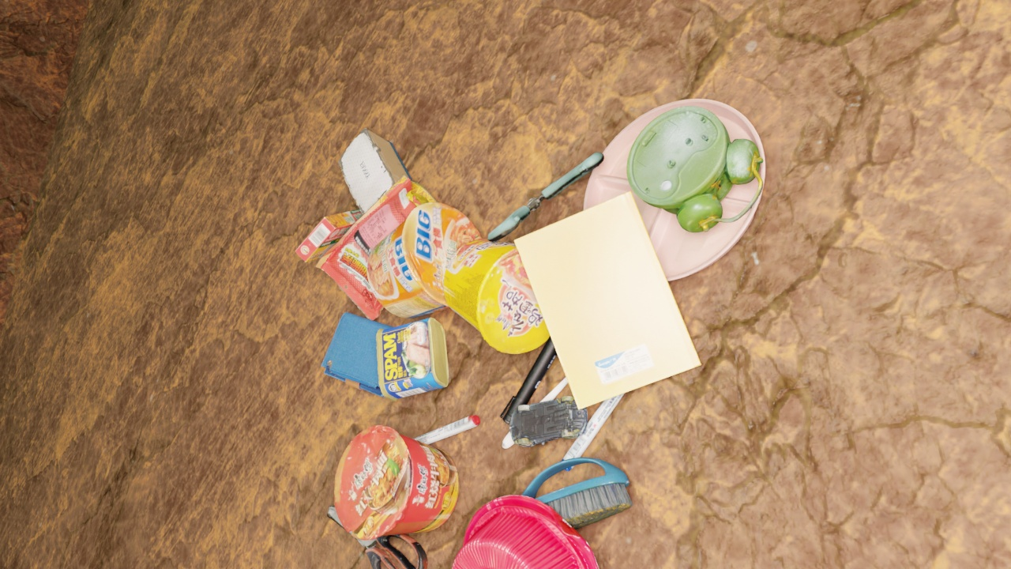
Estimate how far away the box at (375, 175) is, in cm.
119.9
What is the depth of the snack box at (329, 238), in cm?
116.0
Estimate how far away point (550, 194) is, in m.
0.89
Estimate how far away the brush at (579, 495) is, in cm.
79.9
